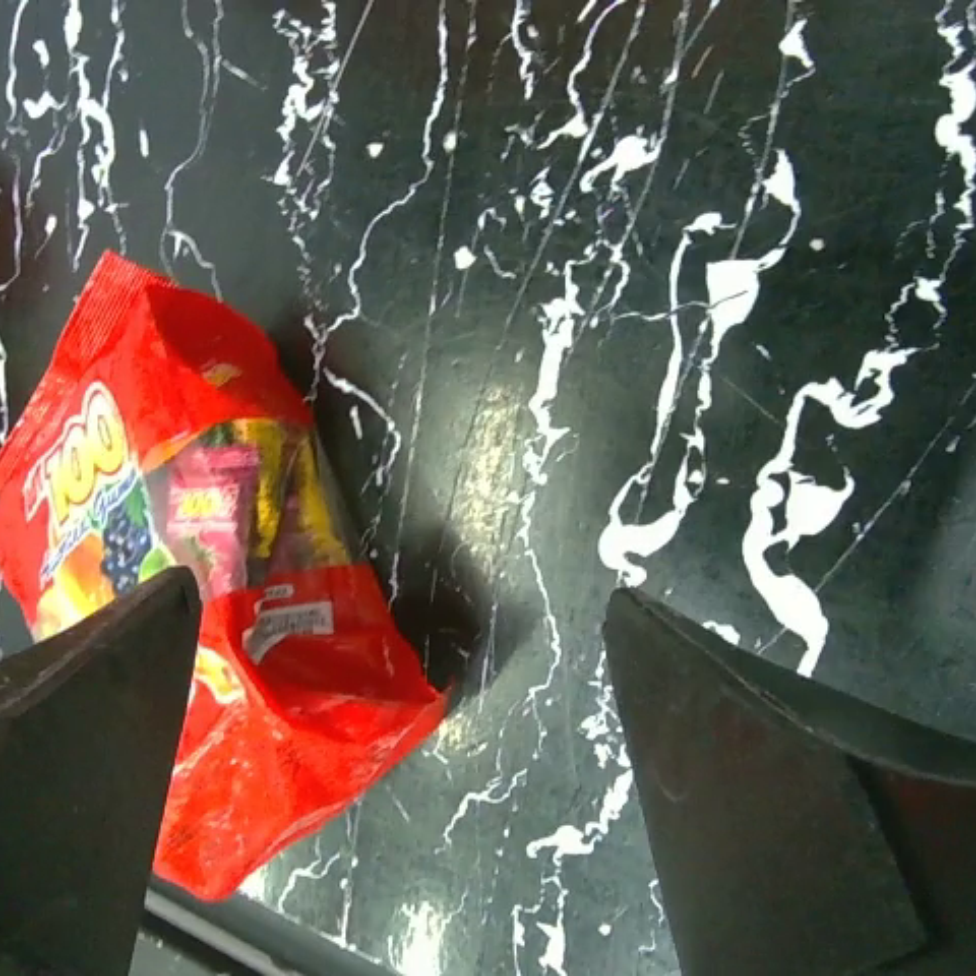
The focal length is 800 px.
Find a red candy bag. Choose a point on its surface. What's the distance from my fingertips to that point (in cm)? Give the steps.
Where the fingertips would meet: at (393, 600), depth ≈ 14.9 cm
Red candy bag: at (161, 448), depth ≈ 23.3 cm
Ahead = object depth - fingertip depth = 23.3 - 14.9 = 8.4 cm
Right of the fingertips ≈ -6.9 cm
Down from the fingertips ≈ -3.4 cm
Straight-line distance = √(ahead² + right² + down²) = √(8.4² + (-6.9)² + (-3.4)²) = 11.4 cm
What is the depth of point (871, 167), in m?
0.197
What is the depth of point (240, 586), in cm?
22.0
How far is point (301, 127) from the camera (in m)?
0.270
